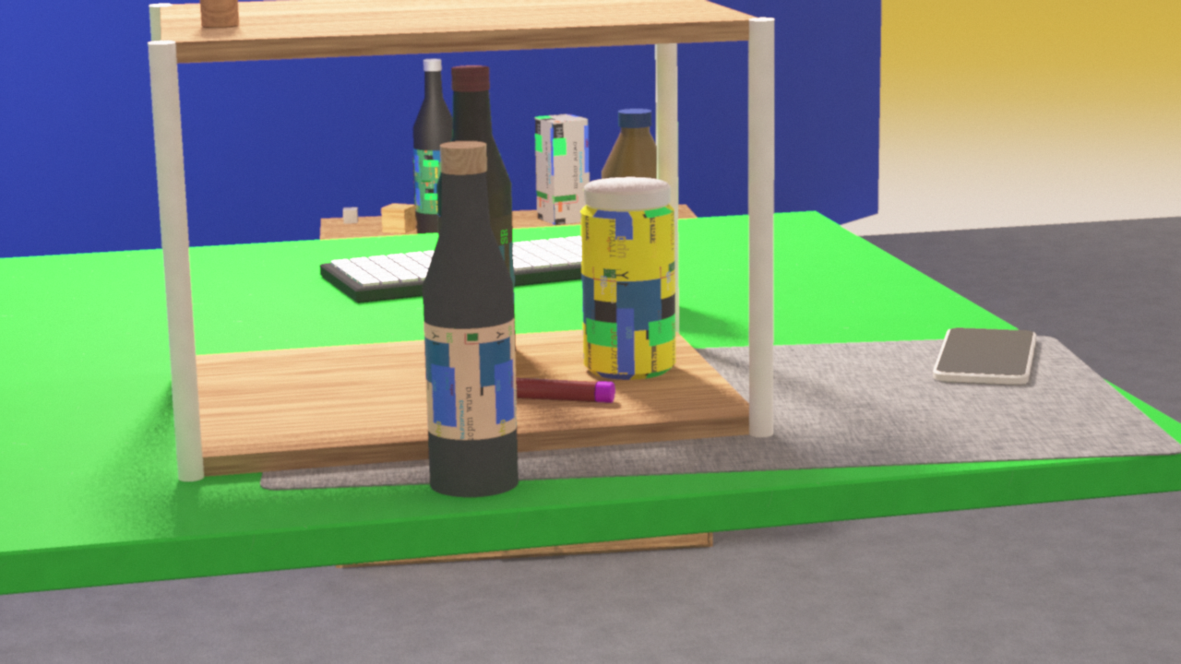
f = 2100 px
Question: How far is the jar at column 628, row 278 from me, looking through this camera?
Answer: 5.2 ft

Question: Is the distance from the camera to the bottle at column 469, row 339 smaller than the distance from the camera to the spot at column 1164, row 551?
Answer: yes

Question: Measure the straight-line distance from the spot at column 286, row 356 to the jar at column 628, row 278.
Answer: 1.0 ft

